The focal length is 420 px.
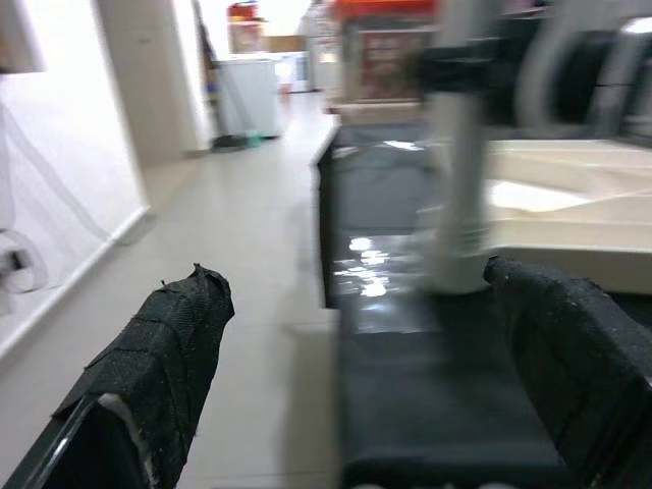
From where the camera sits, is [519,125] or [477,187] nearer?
[519,125]

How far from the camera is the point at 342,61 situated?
1204mm

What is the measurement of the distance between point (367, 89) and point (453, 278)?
1035 millimetres

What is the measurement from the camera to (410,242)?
40.5 centimetres

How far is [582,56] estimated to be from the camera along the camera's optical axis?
188 millimetres

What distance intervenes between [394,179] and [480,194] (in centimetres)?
30.5

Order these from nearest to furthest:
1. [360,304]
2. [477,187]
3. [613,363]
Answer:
[613,363] → [477,187] → [360,304]

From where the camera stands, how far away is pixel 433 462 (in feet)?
0.646

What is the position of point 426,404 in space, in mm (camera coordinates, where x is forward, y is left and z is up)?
(226, -56, -89)

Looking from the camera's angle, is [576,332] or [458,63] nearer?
[576,332]

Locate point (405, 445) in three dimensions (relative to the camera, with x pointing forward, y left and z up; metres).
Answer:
(0.205, -0.041, -0.101)

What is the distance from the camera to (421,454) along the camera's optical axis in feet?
0.657

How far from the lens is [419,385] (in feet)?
0.785

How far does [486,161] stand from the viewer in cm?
26.6

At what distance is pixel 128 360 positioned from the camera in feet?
0.212

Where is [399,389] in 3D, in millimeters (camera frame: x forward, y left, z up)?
(237, -43, -84)

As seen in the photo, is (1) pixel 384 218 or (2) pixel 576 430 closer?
(2) pixel 576 430

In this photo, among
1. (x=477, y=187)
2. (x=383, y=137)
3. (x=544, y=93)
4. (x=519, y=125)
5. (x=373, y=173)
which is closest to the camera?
(x=544, y=93)

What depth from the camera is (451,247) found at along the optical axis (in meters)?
0.294

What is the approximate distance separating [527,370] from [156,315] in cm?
7.4

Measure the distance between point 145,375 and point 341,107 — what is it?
1.207 meters

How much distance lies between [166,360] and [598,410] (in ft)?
0.231

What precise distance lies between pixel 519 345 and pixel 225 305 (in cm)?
6.6
